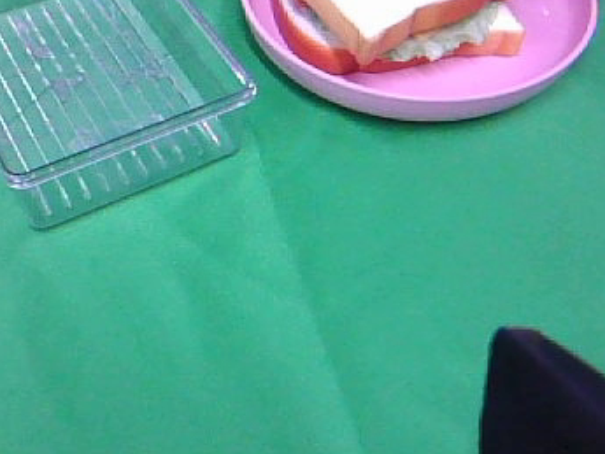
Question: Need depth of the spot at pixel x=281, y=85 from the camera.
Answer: About 50.4 cm.

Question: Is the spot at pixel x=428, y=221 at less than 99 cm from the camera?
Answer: Yes.

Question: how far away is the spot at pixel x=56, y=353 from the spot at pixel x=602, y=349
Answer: About 24.7 cm.

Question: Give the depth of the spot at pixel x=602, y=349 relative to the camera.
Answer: About 41.6 cm.

